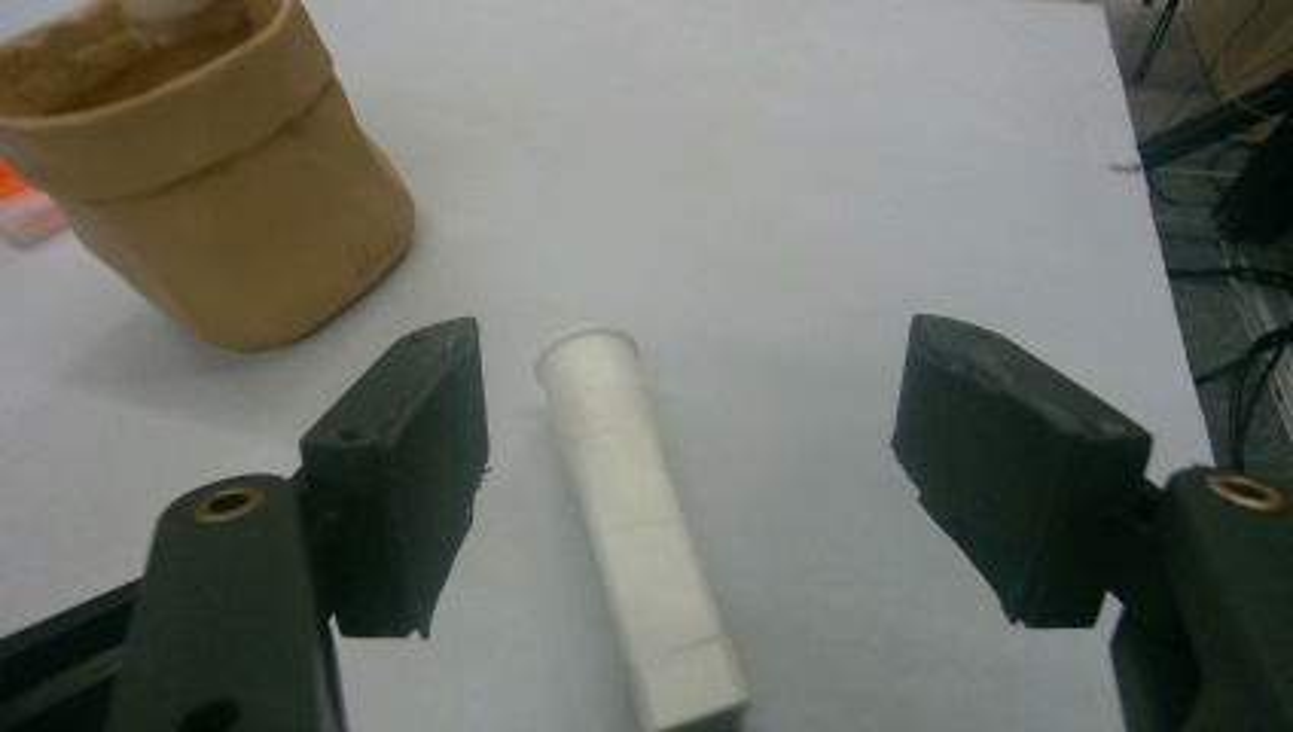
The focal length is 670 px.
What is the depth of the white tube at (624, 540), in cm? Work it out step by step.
Real size ≈ 1.9 cm
Opposite edges: (591, 550), (685, 523)
Size in the image = sqrt((685 - 591)^2 + (550 - 523)^2) = 98 px
Distance = focal length * real size / size in the image = 670 * 1.9 / 98 = 13.0 cm
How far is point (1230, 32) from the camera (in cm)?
128.3
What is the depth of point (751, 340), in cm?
18.9
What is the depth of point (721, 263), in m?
0.210
